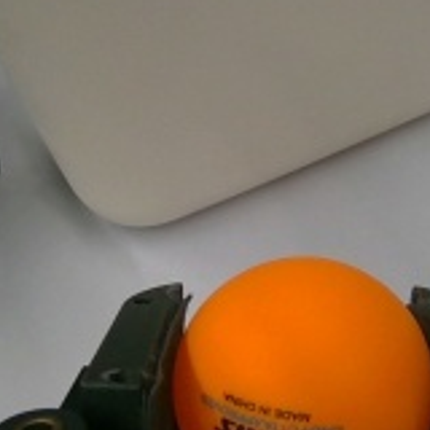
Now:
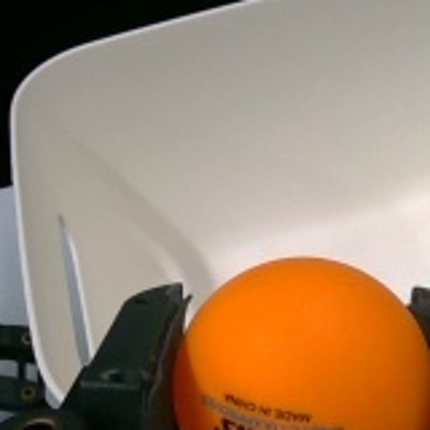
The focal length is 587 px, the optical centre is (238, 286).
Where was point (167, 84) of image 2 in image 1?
out of view
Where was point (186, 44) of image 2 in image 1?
out of view
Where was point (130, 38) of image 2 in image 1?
out of view
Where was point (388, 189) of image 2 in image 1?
out of view
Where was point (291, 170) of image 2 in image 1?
out of view
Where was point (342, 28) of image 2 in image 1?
out of view
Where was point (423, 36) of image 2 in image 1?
out of view
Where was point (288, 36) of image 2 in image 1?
out of view
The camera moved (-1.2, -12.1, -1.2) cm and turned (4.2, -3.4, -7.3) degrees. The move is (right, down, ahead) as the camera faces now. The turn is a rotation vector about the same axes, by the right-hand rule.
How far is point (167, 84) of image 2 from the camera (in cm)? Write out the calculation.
In image 1: out of view, so can't triangulate
Depth by eye ≈ 27.0 cm
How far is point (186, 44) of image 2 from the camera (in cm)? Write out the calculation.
In image 1: out of view, so can't triangulate
Depth by eye ≈ 26.0 cm
